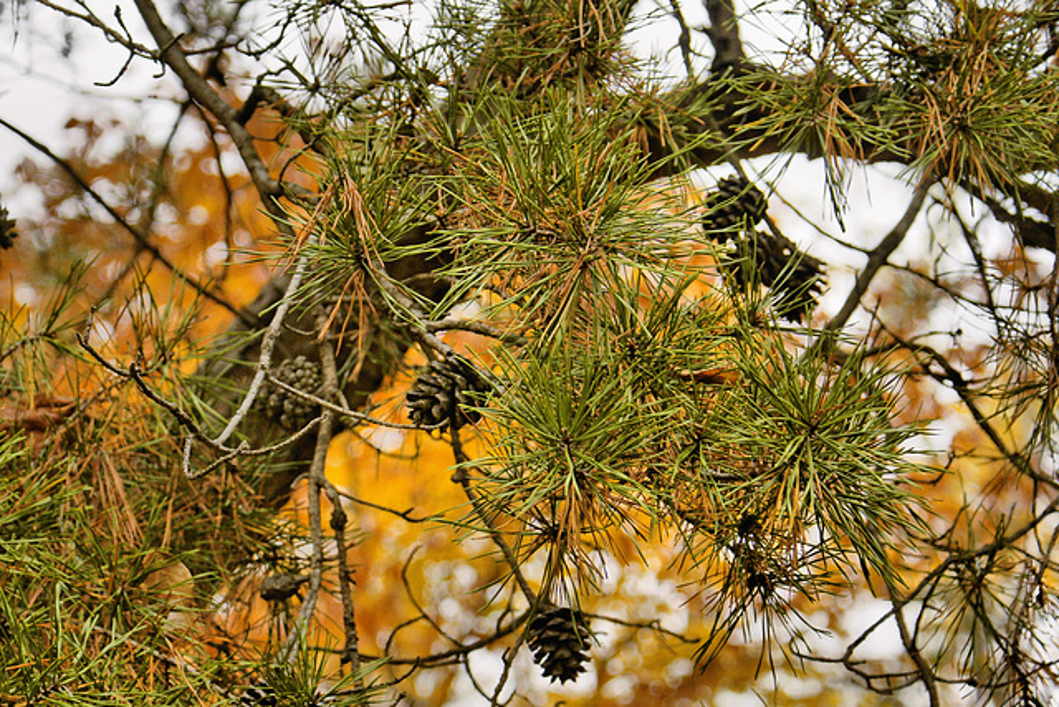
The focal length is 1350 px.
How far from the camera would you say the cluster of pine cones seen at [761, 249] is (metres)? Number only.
0.643

